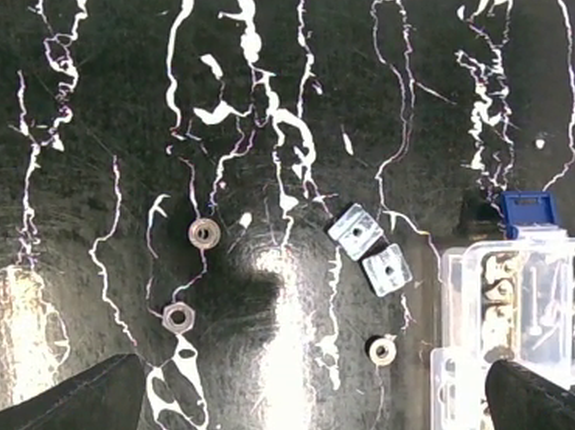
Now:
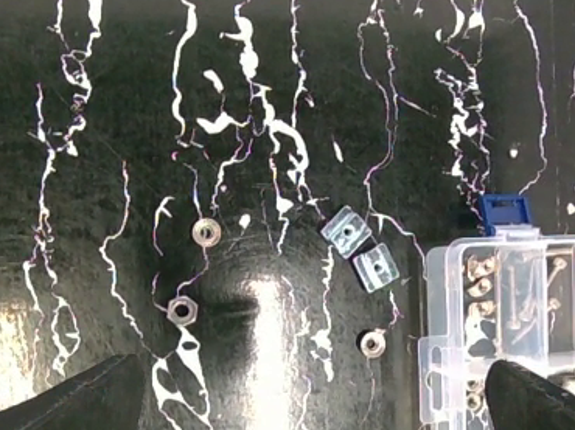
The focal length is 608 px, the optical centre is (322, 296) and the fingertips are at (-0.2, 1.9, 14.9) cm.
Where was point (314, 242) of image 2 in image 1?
[320, 242]
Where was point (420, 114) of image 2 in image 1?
[438, 101]
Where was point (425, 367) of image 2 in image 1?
[437, 376]
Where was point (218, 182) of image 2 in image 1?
[217, 178]
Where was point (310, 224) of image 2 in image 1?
[316, 223]
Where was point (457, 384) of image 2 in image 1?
[472, 393]
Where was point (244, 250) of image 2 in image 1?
[245, 252]
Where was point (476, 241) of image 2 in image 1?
[496, 245]
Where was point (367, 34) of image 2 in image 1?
[382, 13]
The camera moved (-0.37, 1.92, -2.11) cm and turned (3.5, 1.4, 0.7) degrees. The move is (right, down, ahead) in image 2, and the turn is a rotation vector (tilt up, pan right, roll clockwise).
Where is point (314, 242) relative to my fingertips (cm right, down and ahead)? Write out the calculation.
In image 1: (320, 242)
Lens distortion: small
With the camera's turn undone = (320, 242) rotated by (-3.5, -1.4, -0.7) degrees = (305, 279)
Parallax in y = 279 − 242 = 37 px
Pixels from centre = 279 − 296 = -17 px
Depth = (focal length × move down − pixels from centre × move ahead) / parallax = (608 × 1.92 − (-17) × (-2.11)) / 37 = (1167.36 − 35.87) / 37 = 1131.49 / 37 = 30.6 cm
Right of the camera = (x − centre x) × depth / focal length = (314 − 322) × 30.6 / 608 = -0.4 cm
Down from the camera = (y − centre y) × depth / focal length = (242 − 296) × 30.6 / 608 = -2.7 cm
From the fingertips = (right, down, depth) − fingertips = (-0.4, -2.7, 30.6) − (-0.2, 1.9, 14.9) = (-0.2, -4.6, 15.7) cm
If I closed now, would that point be between the fingertips? no
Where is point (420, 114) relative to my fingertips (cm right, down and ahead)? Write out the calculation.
In image 1: (438, 101)
Lens distortion: small
With the camera's turn undone = (438, 101) rotated by (-3.5, -1.4, -0.7) degrees = (419, 141)
Parallax in y = 141 − 114 = 27 px
Pixels from centre = 141 − 296 = -155 px
Depth = (focal length × move down − pixels from centre × move ahead) / parallax = (608 × 1.92 − (-155) × (-2.11)) / 27 = (1167.36 − 327.05) / 27 = 840.31 / 27 = 31.1 cm
Right of the camera = (x − centre x) × depth / focal length = (420 − 322) × 31.1 / 608 = 5.0 cm
Down from the camera = (y − centre y) × depth / focal length = (114 − 296) × 31.1 / 608 = -9.3 cm
From the fingertips = (right, down, depth) − fingertips = (5.0, -9.3, 31.1) − (-0.2, 1.9, 14.9) = (5.2, -11.2, 16.2) cm
If I closed now, would that point be between the fingertips? no
